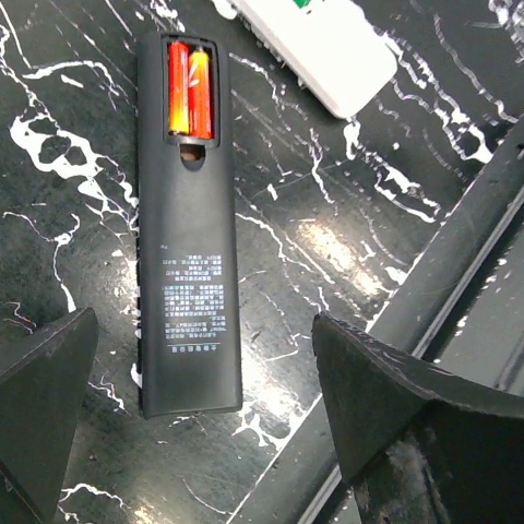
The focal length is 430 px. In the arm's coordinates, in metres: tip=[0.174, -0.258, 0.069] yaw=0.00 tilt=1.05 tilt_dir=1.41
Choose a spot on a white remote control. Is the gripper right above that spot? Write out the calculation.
White remote control: at (323, 38)
Going straight down, the gripper lands at: (178, 324)
Offset right in the image ≈ 0.073 m
Offset up in the image ≈ 0.150 m
Image right, in the arm's axes = (cos(yaw), sin(yaw)) = (cos(0.00), sin(0.00)) = (1.000, 0.000)
Image up, in the arm's axes = (-sin(yaw), cos(yaw)) = (0.000, 1.000)
Move = offset right × image right + offset up × image up = 0.073 × (1.000, 0.000) + 0.150 × (0.000, 1.000) = (0.073, 0.150) m
New position = tip + move = (0.174, -0.258) + (0.073, 0.150) = (0.247, -0.108) m
Distance to move = √(0.073² + 0.150²) = 0.167 m
Lined up (within 0.02 m)? 0.167 ≥ 0.02, so no
